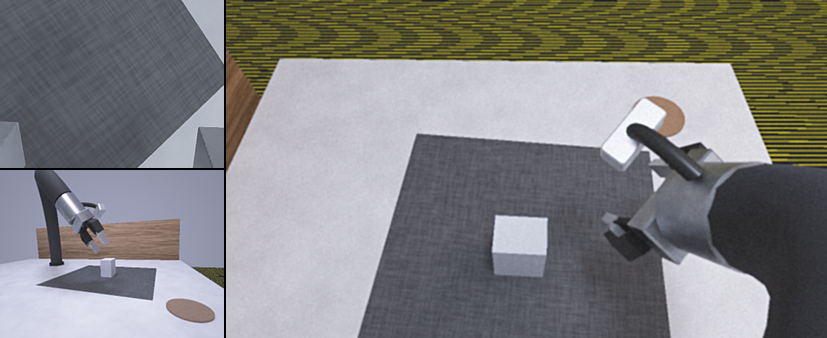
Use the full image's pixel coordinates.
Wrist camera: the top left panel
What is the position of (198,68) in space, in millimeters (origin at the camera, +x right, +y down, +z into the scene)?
(83, -15, 272)

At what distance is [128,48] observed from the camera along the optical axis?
25.3cm

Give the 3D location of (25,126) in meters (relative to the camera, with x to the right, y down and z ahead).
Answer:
(-0.065, 0.032, 0.223)

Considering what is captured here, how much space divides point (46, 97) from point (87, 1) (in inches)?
3.43

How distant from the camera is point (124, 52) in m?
0.252

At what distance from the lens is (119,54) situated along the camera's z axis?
0.820 ft

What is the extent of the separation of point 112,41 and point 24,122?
0.319ft

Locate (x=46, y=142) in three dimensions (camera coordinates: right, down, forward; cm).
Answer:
(-5.0, 4.5, 22.6)

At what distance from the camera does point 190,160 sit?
0.853 feet

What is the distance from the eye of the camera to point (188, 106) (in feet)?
0.868

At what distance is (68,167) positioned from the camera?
229 millimetres

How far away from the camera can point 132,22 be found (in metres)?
0.257

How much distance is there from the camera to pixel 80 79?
0.782ft

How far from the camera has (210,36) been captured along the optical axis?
0.280 m
